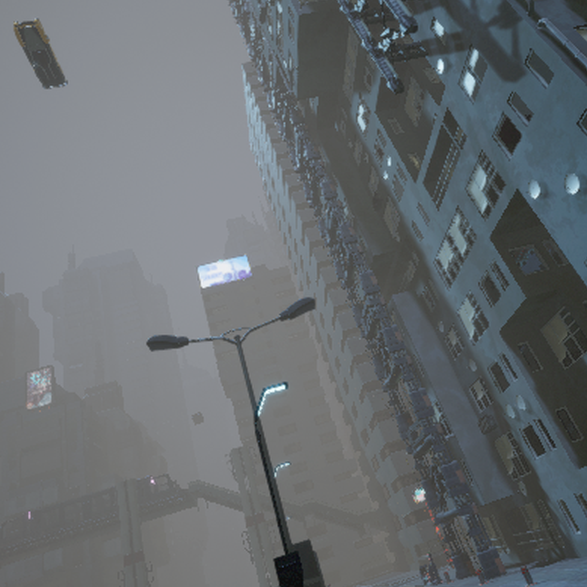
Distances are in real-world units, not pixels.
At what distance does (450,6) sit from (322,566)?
221 feet

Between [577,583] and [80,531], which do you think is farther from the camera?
[80,531]

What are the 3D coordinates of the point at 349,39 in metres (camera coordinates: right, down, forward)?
(3.50, -15.73, 29.59)

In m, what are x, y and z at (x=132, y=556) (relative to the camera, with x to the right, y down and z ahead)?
(-17.98, 29.30, 54.71)

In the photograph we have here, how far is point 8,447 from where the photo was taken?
75.2 meters

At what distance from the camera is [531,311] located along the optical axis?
20.1m

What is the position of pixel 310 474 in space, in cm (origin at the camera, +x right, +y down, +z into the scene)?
(255, 2664, 7173)

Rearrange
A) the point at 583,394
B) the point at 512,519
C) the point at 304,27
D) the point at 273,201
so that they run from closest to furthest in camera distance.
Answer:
the point at 583,394 < the point at 512,519 < the point at 304,27 < the point at 273,201

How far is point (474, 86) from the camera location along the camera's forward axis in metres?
18.3

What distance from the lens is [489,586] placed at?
20.1 metres

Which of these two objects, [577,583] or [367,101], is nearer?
[577,583]

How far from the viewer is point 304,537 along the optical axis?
67.6m

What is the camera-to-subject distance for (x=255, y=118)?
7351cm

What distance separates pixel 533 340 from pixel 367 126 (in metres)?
16.9

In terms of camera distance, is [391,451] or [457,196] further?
[391,451]

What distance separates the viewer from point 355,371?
4988cm

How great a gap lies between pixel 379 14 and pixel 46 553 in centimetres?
7319

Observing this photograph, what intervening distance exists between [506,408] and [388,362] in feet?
34.3

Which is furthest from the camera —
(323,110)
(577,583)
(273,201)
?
(273,201)

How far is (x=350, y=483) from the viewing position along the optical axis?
71069mm

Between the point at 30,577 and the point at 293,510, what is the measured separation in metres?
35.8

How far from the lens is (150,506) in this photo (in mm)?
59489

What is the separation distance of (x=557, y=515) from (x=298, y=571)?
49.1 feet
